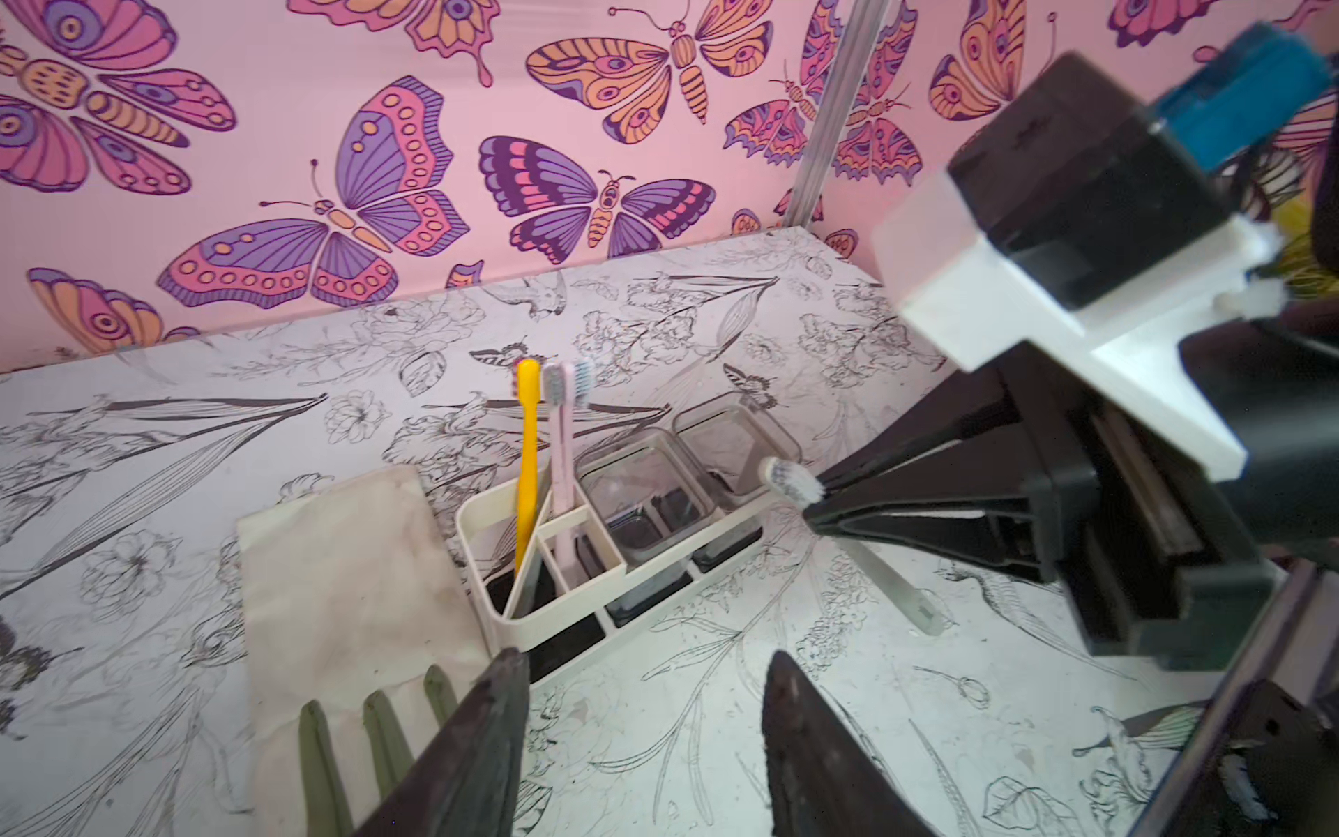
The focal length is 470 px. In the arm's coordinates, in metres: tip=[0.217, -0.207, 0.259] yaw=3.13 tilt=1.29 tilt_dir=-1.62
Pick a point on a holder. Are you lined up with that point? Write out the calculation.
Holder: at (557, 629)
Going straight down, the gripper lands: below the picture
Error right in the picture: about -0.028 m
Error up in the picture: about 0.074 m
Picture right, in the arm's axes = (cos(yaw), sin(yaw)) = (cos(3.13), sin(3.13)) = (-1.000, 0.012)
Picture up, in the arm's axes = (-sin(yaw), cos(yaw)) = (-0.012, -1.000)
Move = error right * picture right + error up * picture up = -0.028 * (-1.000, 0.012) + 0.074 * (-0.012, -1.000) = (0.027, -0.074) m
Goal = tip + move = (0.217, -0.207) + (0.027, -0.074) = (0.244, -0.281) m
Length of the move = sqrt(0.027^2 + (-0.074)^2) = 0.079 m
Lined up (within 0.02 m)? 0.079 >= 0.02, so no
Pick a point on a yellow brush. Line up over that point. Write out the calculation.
Yellow brush: at (528, 448)
Going straight down, the gripper lands: below the picture
Error right in the picture: about -0.055 m
Error up in the picture: about 0.147 m
Picture right, in the arm's axes = (cos(yaw), sin(yaw)) = (cos(3.13), sin(3.13)) = (-1.000, 0.012)
Picture up, in the arm's axes = (-sin(yaw), cos(yaw)) = (-0.012, -1.000)
Move = error right * picture right + error up * picture up = -0.055 * (-1.000, 0.012) + 0.147 * (-0.012, -1.000) = (0.053, -0.148) m
Goal = tip + move = (0.217, -0.207) + (0.053, -0.148) = (0.270, -0.355) m
Length of the move = sqrt(0.053^2 + (-0.148)^2) = 0.157 m
Lined up to begin with (within 0.02 m)? 0.157 >= 0.02, so no
